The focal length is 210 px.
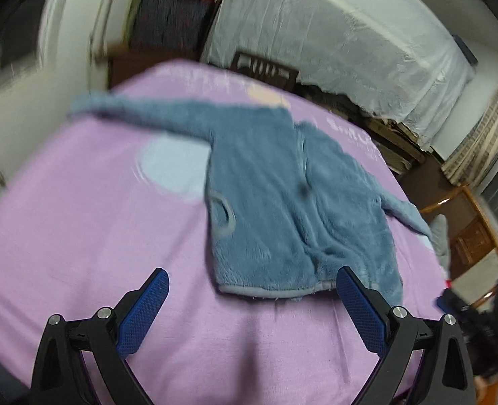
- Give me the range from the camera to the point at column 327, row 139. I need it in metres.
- Roughly 0.454 m.
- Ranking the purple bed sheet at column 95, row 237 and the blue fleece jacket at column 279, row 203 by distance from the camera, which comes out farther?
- The blue fleece jacket.
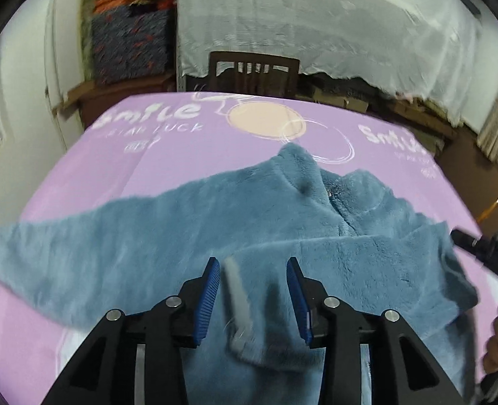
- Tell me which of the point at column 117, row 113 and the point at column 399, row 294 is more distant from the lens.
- The point at column 117, row 113.
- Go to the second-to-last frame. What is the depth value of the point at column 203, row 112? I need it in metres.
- Roughly 0.355 m.
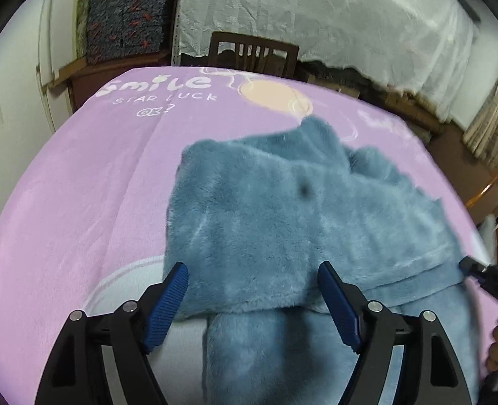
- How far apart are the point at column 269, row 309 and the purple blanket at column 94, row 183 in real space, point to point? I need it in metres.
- Roughly 0.198 m.
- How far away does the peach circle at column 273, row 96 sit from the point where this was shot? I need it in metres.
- Roughly 0.370 m.
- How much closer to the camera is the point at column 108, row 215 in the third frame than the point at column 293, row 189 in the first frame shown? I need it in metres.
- 0.140 m.
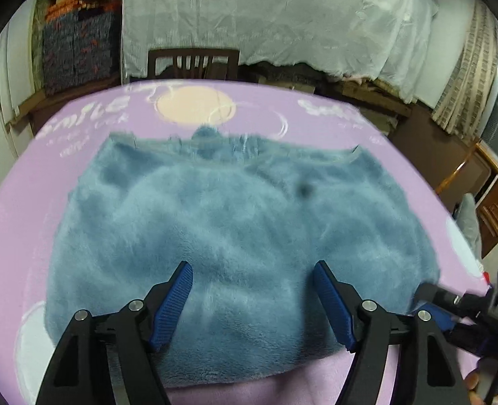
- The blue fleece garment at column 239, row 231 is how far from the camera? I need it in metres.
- Roughly 0.134 m.
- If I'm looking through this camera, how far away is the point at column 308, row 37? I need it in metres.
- Roughly 0.768 m.
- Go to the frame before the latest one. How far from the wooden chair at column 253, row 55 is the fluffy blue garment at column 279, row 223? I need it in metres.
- Roughly 0.794 m.
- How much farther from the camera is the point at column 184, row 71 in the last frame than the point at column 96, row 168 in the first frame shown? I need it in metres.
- 0.498 m.
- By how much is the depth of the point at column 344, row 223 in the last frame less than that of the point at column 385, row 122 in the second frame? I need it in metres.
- 0.344 m.
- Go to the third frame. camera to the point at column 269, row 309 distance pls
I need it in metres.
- Roughly 0.111 m.
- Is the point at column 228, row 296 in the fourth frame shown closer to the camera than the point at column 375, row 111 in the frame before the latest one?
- Yes.
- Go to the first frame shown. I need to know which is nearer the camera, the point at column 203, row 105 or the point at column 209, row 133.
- The point at column 209, row 133.
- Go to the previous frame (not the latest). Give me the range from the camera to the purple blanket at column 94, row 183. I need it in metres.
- Roughly 0.167 m.
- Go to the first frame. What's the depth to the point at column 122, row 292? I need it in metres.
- Roughly 0.140 m.
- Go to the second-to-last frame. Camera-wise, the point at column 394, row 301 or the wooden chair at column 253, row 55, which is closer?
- The point at column 394, row 301.
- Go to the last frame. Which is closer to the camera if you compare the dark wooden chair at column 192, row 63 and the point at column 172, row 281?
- The point at column 172, row 281.
